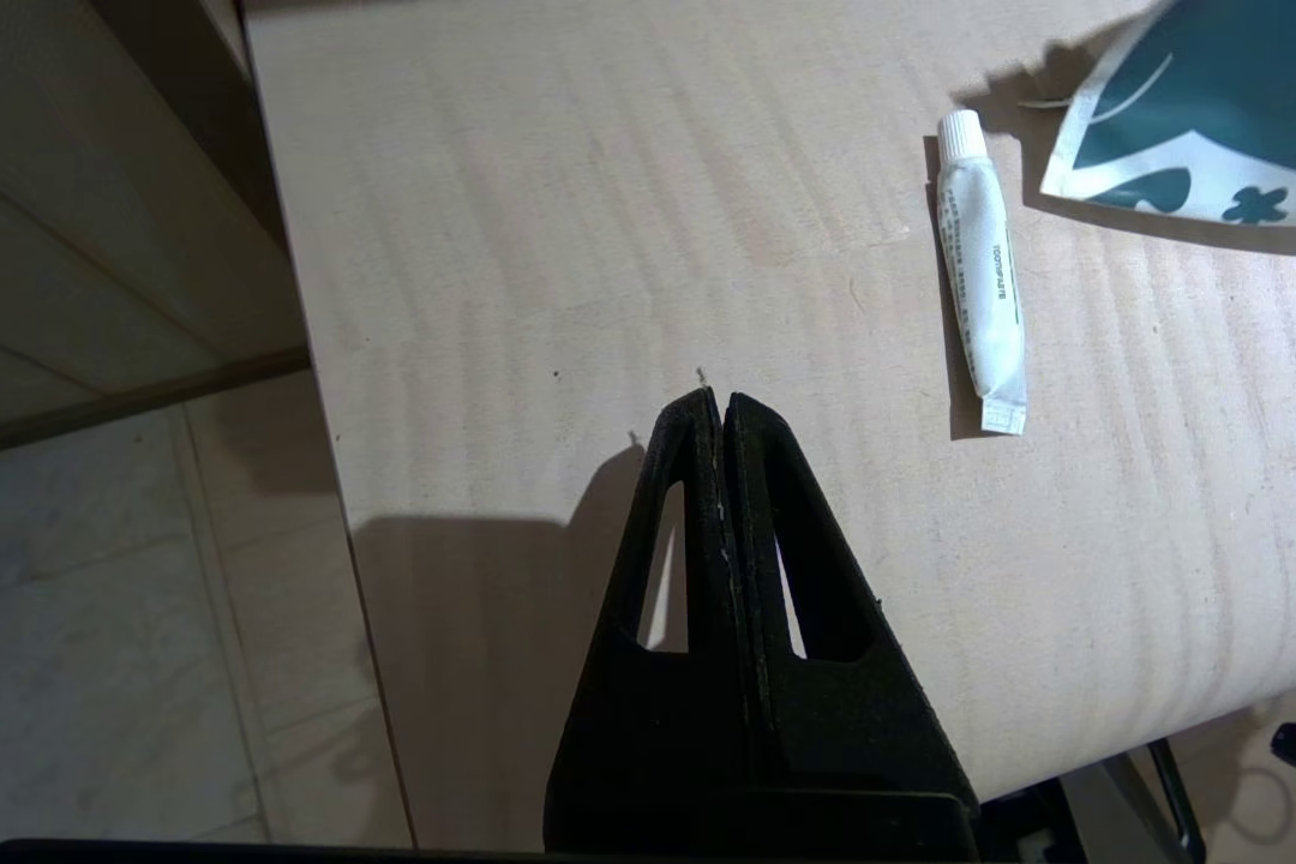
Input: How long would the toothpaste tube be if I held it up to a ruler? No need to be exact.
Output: Around 8 cm long.
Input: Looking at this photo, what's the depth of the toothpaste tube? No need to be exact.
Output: Depth: 17 cm.
